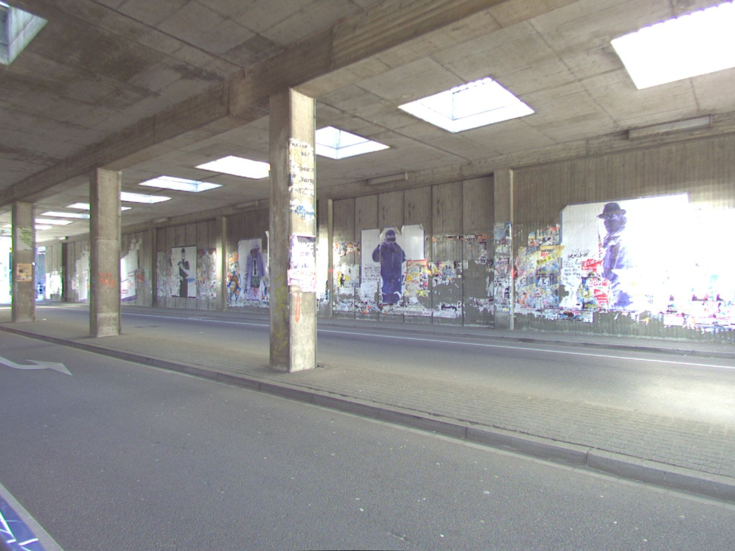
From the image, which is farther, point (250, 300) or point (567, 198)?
point (250, 300)

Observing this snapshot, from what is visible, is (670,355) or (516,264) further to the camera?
(516,264)

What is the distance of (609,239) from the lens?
11.6 meters

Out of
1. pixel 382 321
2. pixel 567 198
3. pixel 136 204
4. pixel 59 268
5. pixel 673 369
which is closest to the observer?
pixel 673 369

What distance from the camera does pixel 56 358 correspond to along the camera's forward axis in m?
8.83

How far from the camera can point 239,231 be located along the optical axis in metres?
21.3

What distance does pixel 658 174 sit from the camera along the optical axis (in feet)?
36.0

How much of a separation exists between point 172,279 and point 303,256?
2102 centimetres

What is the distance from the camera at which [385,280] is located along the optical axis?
16001 millimetres

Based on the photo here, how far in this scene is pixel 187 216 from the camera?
23.9 meters

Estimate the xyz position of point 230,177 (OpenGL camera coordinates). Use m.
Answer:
(-4.57, 3.18, -15.15)

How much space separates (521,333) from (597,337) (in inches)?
74.2

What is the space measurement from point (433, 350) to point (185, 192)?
1246 cm

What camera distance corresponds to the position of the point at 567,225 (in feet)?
40.1

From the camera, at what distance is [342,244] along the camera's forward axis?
56.1 ft

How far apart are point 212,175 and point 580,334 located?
11.8 m

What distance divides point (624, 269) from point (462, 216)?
15.2 ft

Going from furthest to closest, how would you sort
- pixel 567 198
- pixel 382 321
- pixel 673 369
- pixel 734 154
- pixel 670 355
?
pixel 382 321 > pixel 567 198 > pixel 734 154 > pixel 670 355 > pixel 673 369

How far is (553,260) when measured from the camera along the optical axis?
12437 millimetres

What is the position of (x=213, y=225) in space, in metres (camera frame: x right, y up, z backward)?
(-7.73, 2.44, -22.77)

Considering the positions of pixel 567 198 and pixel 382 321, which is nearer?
pixel 567 198

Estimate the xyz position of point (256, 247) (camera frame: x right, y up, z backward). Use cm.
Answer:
(-504, 124, -2054)

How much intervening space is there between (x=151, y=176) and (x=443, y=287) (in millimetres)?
9978
